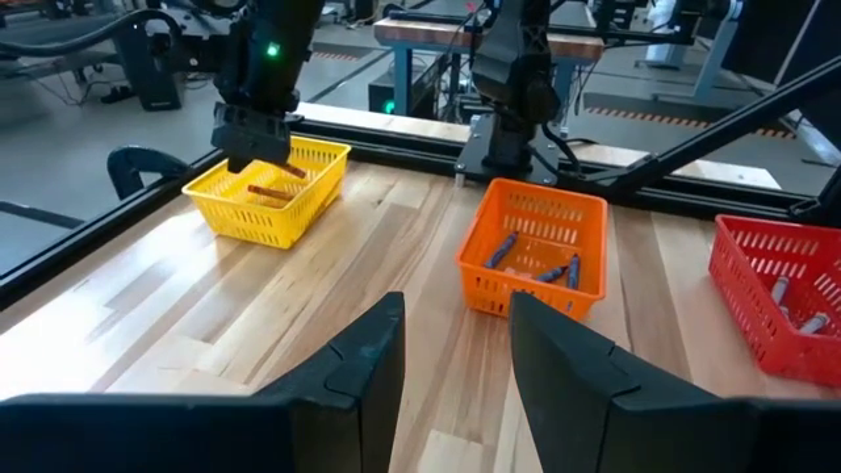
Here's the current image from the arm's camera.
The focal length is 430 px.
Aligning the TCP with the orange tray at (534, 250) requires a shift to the right.
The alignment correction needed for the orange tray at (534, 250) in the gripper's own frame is 0.102 m to the right and 0.103 m down.
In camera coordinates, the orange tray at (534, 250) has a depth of 0.435 m.
